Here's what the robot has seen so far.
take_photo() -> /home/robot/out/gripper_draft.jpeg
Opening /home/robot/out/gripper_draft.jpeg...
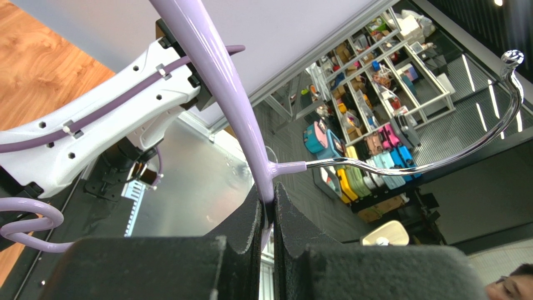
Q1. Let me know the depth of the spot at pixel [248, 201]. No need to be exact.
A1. ~11 centimeters

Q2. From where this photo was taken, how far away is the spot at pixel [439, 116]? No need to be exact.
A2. ~400 centimeters

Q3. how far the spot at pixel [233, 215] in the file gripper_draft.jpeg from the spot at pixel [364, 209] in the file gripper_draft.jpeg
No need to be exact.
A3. ~436 centimeters

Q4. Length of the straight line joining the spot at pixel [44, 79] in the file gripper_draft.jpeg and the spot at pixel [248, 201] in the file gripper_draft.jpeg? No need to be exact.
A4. ~69 centimeters

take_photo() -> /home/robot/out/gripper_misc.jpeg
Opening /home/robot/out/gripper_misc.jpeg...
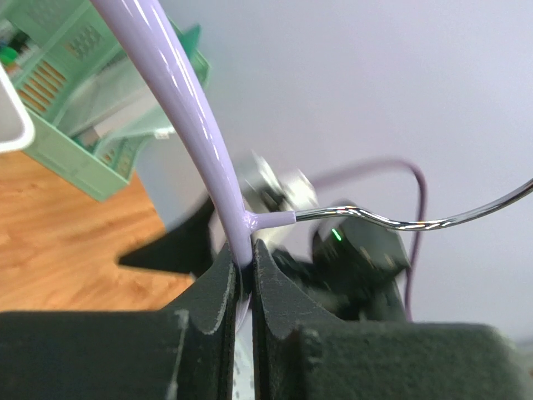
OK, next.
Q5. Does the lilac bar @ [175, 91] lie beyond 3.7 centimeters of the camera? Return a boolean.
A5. true

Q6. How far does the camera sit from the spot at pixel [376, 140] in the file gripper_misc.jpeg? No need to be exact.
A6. ~70 centimeters

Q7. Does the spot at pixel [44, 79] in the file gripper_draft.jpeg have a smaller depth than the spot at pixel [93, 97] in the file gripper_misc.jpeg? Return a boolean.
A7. true

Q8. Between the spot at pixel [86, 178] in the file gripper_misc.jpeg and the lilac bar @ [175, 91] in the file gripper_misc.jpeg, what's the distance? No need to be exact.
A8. ~67 centimeters

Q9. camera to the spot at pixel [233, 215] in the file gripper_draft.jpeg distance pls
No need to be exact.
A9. ~9 centimeters

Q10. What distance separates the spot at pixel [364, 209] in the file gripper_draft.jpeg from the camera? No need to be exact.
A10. ~412 centimeters

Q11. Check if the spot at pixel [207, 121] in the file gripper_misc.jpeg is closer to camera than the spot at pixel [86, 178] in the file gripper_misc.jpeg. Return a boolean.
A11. true

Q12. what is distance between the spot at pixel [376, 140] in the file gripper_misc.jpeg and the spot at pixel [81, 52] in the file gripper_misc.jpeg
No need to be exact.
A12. ~64 centimeters

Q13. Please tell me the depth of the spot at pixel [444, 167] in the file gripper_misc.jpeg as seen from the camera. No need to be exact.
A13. ~67 centimeters

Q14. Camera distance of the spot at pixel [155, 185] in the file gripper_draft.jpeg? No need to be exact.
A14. ~66 centimeters

